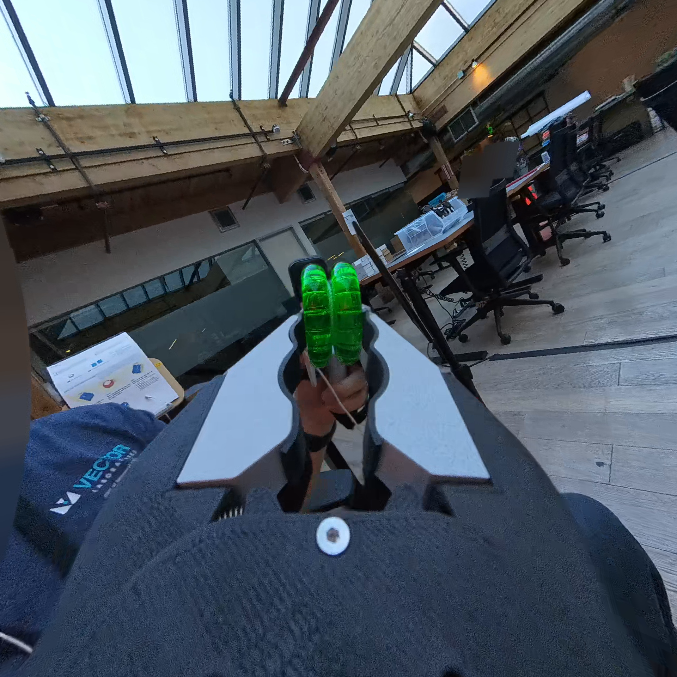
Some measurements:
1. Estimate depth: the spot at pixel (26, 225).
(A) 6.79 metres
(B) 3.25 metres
B
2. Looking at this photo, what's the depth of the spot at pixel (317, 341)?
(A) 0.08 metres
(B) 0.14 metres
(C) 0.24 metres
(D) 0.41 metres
B
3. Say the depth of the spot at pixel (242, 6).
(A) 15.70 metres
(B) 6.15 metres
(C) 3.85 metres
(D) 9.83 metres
C
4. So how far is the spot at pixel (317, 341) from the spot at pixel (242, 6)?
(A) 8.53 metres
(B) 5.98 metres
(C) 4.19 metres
B
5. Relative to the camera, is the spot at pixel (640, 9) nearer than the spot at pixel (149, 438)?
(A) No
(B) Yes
A
